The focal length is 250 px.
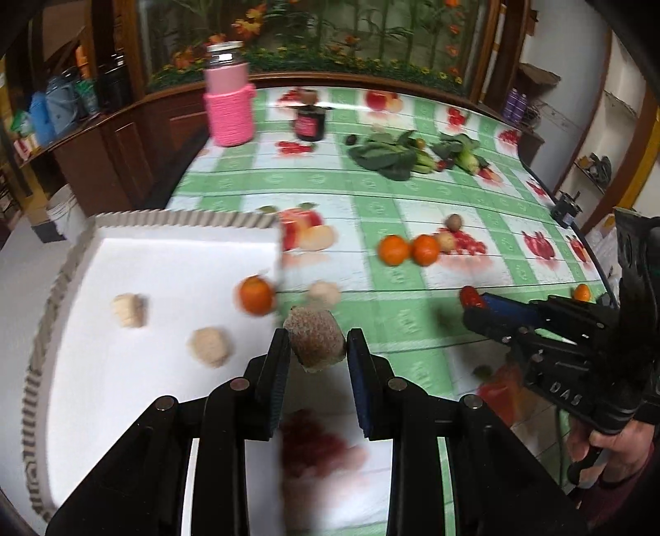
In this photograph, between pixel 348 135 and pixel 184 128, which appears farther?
pixel 184 128

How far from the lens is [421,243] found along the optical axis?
0.236m

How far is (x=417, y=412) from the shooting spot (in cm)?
6.3

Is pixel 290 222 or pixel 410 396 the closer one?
pixel 410 396

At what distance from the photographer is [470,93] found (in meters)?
1.001

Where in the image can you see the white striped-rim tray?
[62,272]

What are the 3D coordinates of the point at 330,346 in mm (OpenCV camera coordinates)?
(5, 34, 108)

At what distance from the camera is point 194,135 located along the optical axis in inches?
16.12

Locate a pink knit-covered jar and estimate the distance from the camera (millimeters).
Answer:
(229, 107), 320 millimeters

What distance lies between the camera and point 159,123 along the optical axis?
3.084 feet

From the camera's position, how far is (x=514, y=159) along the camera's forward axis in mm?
500

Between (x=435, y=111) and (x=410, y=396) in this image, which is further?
(x=435, y=111)

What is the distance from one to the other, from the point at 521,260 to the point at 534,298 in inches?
2.41

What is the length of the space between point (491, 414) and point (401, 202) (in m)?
0.293

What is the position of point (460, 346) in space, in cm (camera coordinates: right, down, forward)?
(12.8, 6.9, 19.6)

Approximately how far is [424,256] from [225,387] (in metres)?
0.217

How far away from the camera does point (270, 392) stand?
0.248 feet

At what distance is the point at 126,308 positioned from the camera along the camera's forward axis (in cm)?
15.8

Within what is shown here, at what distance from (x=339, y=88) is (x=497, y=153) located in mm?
437

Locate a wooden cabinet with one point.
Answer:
(103, 153)

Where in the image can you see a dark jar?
[309,124]
